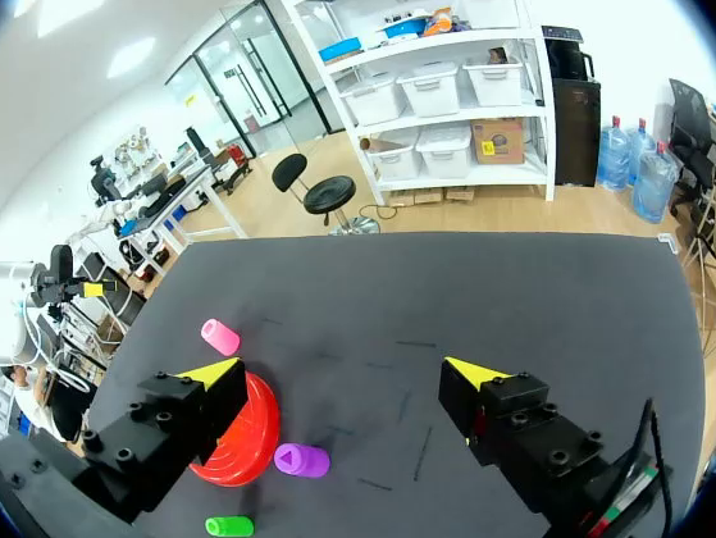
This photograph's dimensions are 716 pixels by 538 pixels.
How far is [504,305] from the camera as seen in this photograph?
0.275 m

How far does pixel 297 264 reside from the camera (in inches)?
18.45

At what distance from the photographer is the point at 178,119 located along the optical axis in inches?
131.85

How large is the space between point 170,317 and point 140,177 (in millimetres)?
3826

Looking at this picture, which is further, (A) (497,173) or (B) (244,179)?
(B) (244,179)

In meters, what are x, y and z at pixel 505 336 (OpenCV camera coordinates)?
(0.156, 0.071, 0.251)

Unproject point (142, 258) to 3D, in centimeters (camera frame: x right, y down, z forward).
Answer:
(-258.1, -13.0, 250.1)

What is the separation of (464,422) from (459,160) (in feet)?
4.795

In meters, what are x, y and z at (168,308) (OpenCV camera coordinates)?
(-0.485, 0.101, 0.567)

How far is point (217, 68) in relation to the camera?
280.5 cm

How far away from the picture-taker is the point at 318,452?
222 mm

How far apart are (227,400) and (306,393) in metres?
0.234

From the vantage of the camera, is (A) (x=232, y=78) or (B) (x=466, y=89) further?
(A) (x=232, y=78)

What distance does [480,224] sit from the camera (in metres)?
1.357

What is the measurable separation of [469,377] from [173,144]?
197.02 inches

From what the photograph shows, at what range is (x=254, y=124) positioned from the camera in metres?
3.496

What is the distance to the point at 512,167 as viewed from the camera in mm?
1305

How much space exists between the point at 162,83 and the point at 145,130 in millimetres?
977

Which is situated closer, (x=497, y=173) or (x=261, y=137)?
(x=497, y=173)

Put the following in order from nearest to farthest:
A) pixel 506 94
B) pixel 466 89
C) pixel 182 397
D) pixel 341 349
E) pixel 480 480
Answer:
pixel 182 397, pixel 480 480, pixel 341 349, pixel 506 94, pixel 466 89

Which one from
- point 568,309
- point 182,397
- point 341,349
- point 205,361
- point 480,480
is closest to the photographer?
point 182,397

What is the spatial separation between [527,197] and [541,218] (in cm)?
20.3

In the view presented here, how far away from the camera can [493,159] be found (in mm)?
1321
